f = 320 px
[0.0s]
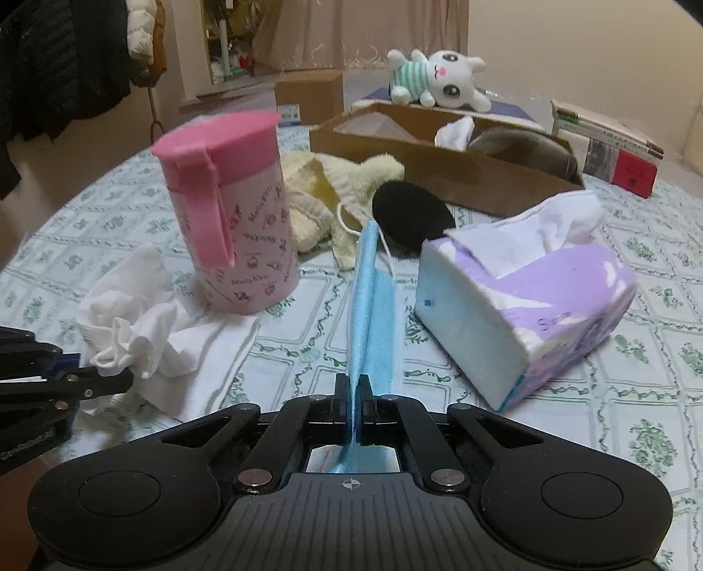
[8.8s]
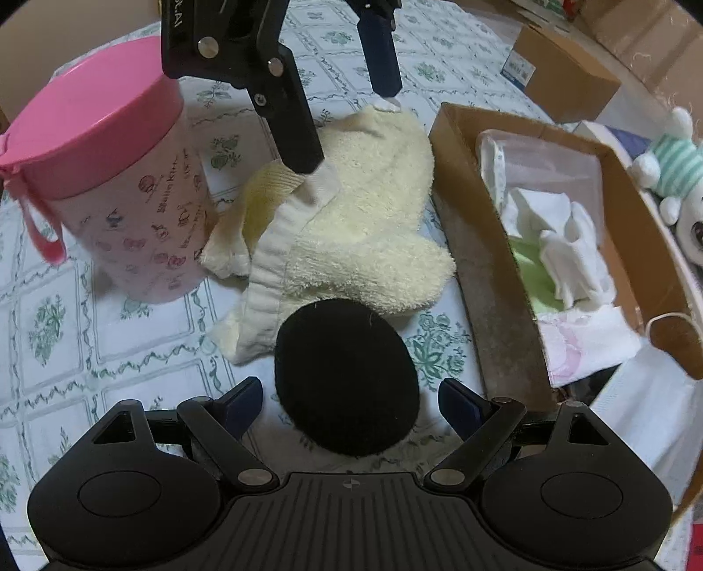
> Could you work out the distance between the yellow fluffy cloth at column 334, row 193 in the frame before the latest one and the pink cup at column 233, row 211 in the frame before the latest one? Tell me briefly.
About 117 millimeters apart.
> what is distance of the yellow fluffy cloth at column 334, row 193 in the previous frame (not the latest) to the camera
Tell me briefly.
Maybe 283 millimeters.
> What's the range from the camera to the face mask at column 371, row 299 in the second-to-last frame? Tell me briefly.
Around 159 millimeters.
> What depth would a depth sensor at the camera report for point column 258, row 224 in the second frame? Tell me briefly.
Around 161 millimeters.
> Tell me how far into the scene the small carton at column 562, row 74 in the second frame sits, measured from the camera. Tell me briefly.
It's about 285 millimeters away.
